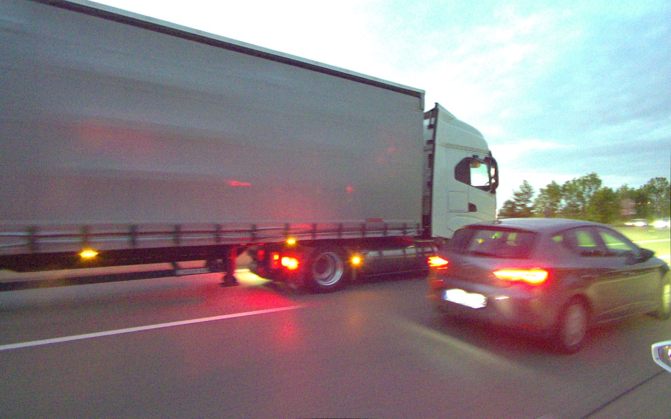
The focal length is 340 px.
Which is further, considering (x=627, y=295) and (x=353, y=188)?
(x=353, y=188)

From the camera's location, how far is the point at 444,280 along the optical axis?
2856 mm

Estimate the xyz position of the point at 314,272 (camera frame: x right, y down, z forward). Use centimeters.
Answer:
(-42, 101, 600)

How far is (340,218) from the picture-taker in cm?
632

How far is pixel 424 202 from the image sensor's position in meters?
7.54

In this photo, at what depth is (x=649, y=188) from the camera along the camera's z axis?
262ft

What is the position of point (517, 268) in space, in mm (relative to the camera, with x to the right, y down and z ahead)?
(1703, 517, 3278)

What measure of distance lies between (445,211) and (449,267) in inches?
204

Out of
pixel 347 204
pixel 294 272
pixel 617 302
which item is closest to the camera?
pixel 617 302

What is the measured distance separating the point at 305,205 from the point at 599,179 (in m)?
78.2

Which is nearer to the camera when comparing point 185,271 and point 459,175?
point 185,271

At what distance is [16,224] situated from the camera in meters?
4.04

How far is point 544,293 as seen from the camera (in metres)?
3.40

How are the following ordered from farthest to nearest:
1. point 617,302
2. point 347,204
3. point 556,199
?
point 556,199
point 347,204
point 617,302

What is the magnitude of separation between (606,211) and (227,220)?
8245 cm

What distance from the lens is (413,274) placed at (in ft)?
9.36

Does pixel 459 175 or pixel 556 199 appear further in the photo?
pixel 556 199

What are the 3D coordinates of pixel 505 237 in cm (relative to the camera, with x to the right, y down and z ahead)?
(167, 24, 344)

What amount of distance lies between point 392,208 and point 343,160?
1.48 m

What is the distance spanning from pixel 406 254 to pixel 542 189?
67636 millimetres

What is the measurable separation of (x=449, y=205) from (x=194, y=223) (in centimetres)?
552

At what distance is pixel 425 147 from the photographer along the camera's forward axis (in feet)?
25.0

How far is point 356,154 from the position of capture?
6.52 meters
